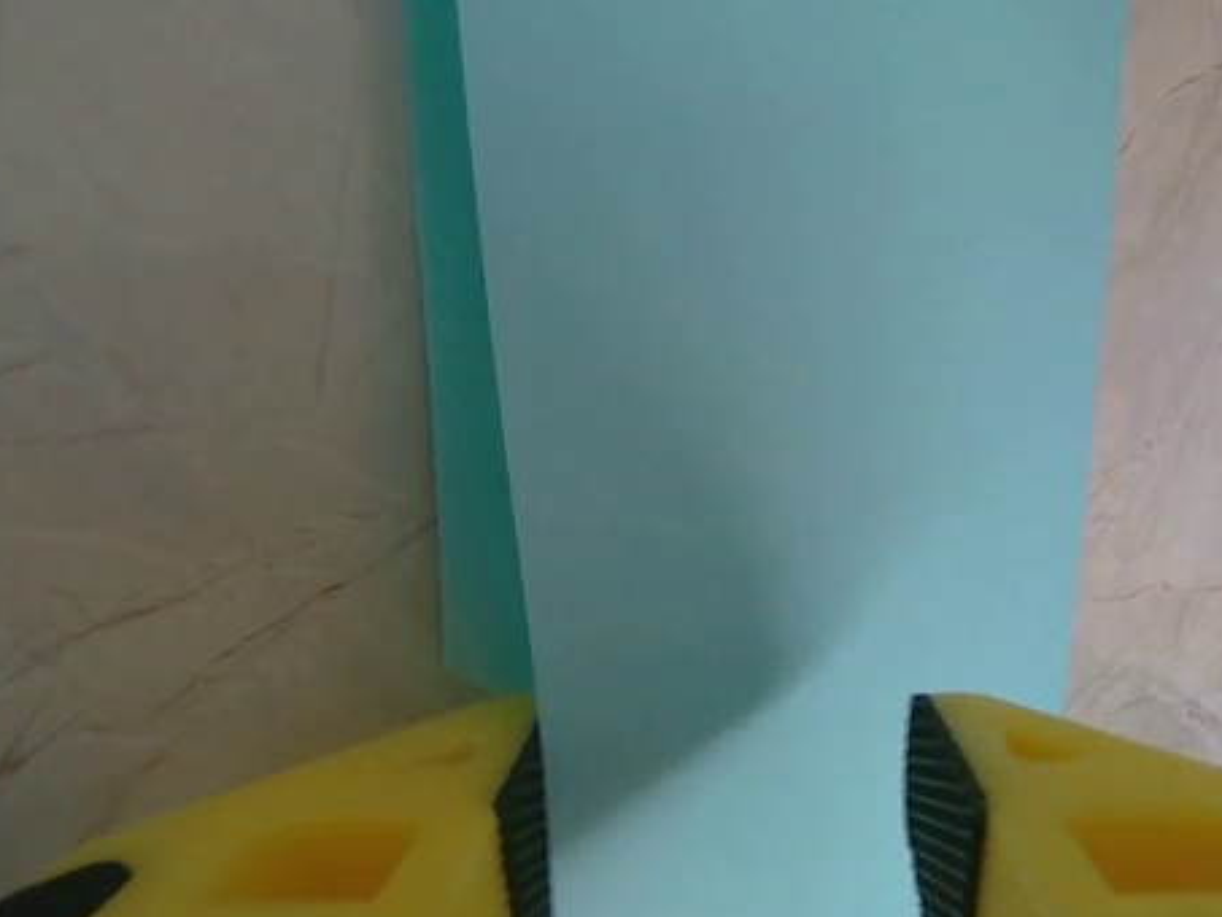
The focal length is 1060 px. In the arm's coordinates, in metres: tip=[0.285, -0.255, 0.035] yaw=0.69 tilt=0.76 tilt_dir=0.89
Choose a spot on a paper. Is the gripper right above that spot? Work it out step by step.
Paper: at (775, 235)
Going straight down, the gripper lands at: (630, 669)
Gap right in the image ≈ 0.018 m
Gap up in the image ≈ 0.041 m
Image right, in the arm's axes = (cos(yaw), sin(yaw)) = (cos(0.69), sin(0.69)) = (0.771, 0.637)
Image up, in the arm's axes = (-sin(yaw), cos(yaw)) = (-0.637, 0.771)
Move = gap right × image right + gap up × image up = 0.018 × (0.771, 0.637) + 0.041 × (-0.637, 0.771) = (-0.012, 0.043) m
New position = tip + move = (0.285, -0.255) + (-0.012, 0.043) = (0.273, -0.212) m
Distance to move = √((-0.012)² + 0.043²) = 0.045 m
Lined up (within 0.02 m)? 0.045 ≥ 0.02, so no
